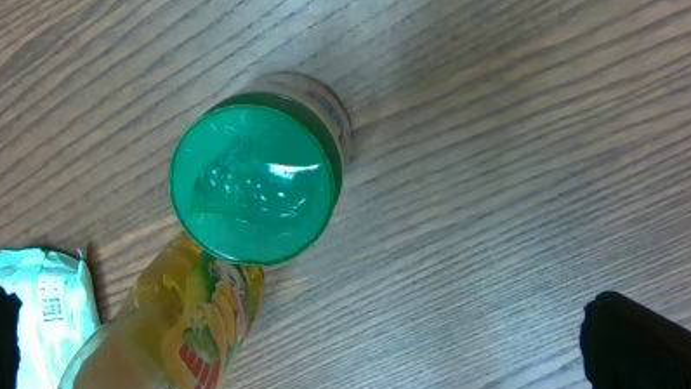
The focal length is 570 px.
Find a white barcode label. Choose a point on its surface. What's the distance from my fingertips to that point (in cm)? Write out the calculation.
Where the fingertips would meet: at (313, 319), depth ≈ 9.5 cm
White barcode label: at (51, 287), depth ≈ 30.7 cm
Forward = object depth − fingertip depth = 30.7 − 9.5 = 21.2 cm
Right of the fingertips ≈ -14.4 cm
Down from the fingertips ≈ 6.1 cm
Total distance = √(forward² + right² + down²) = √(21.2² + (-14.4)² + 6.1²) = 26.3 cm
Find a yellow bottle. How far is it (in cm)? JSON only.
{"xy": [143, 377], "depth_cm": 21.0}
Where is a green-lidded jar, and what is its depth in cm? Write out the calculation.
Location: (259, 157)
Opposite edges: (208, 111), (323, 226)
Span in the image = √((323 − 208)² + (226 − 111)²) = 163 px
Actual span ≈ 6.1 cm
Distance = focal length × actual span ÷ span in the image = 570 × 6.1 ÷ 163 = 21.3 cm
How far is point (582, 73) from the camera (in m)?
0.27
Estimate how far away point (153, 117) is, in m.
0.30
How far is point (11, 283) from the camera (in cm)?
31.2
